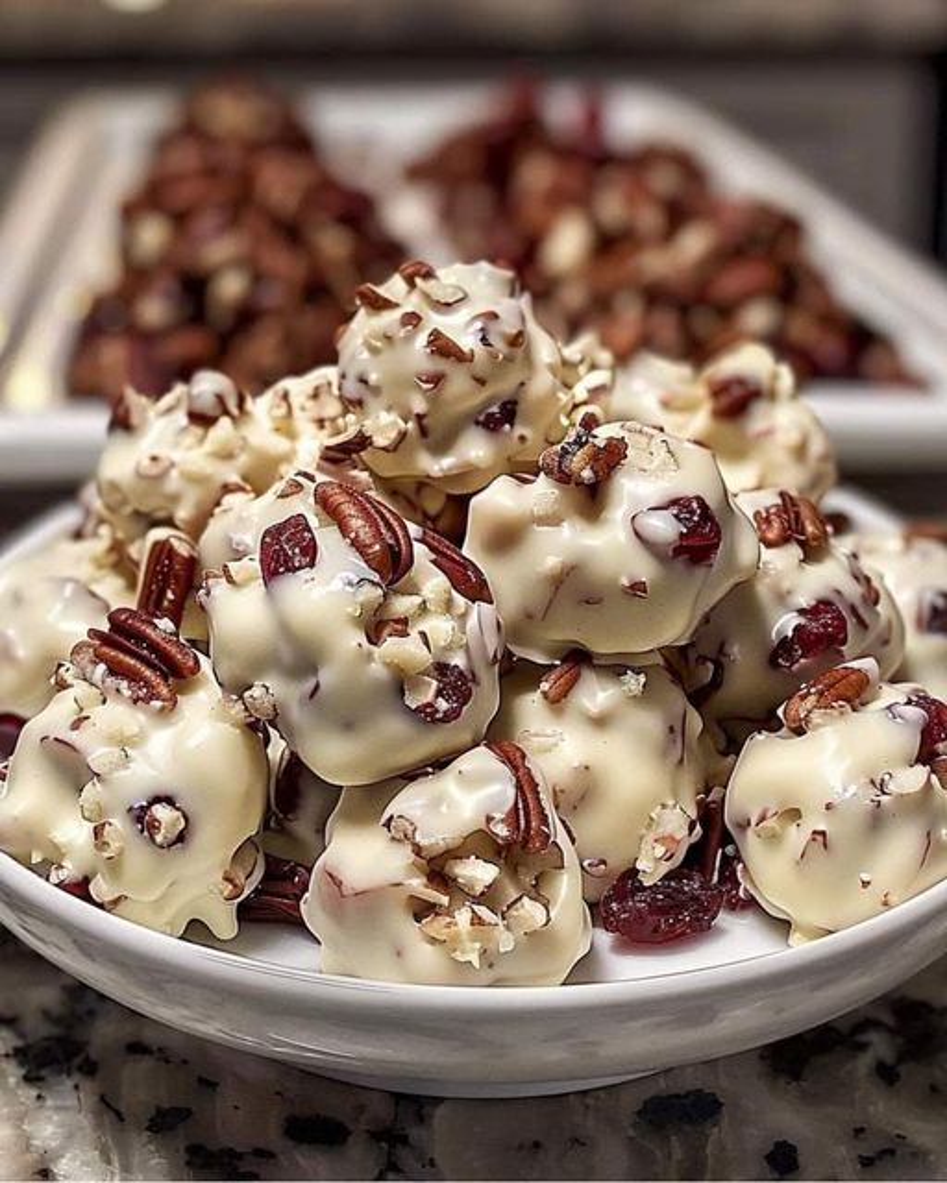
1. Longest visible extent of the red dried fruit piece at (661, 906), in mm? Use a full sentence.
In real life, the red dried fruit piece at (661, 906) is about 17 mm long.
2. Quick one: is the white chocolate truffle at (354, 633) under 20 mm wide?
no
